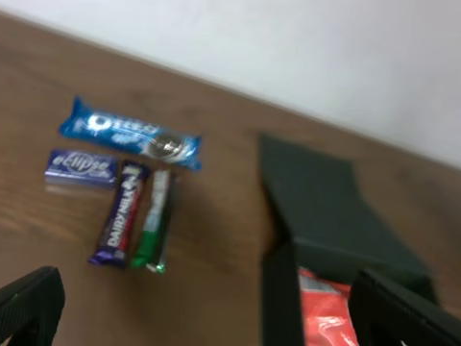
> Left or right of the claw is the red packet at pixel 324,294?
right
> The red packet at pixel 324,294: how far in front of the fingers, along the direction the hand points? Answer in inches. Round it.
7 inches
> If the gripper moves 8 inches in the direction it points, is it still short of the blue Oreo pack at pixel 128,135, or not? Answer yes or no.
yes
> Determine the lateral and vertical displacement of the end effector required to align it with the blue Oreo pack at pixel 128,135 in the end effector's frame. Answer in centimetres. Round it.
10 centimetres to the left, 6 centimetres down
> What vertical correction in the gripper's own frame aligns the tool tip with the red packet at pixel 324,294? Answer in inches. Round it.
8 inches down
